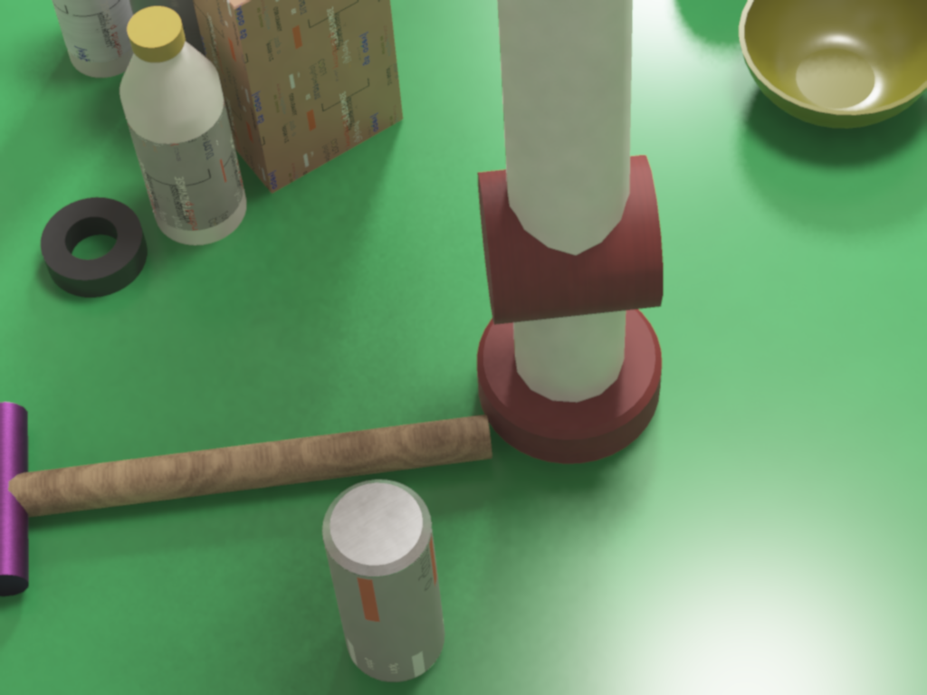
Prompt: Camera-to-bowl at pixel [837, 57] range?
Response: Approx. 4.3 ft.

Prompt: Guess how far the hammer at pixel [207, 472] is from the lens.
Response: Approx. 3.7 ft.

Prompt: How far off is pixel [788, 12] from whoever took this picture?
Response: Approx. 4.3 ft.

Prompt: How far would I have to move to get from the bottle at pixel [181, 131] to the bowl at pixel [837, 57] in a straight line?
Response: Approx. 1.4 ft.

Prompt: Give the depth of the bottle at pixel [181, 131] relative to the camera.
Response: Approx. 3.8 ft.

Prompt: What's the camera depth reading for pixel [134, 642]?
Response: Approx. 3.6 ft.

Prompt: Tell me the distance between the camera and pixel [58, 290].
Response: Approx. 4.1 ft.

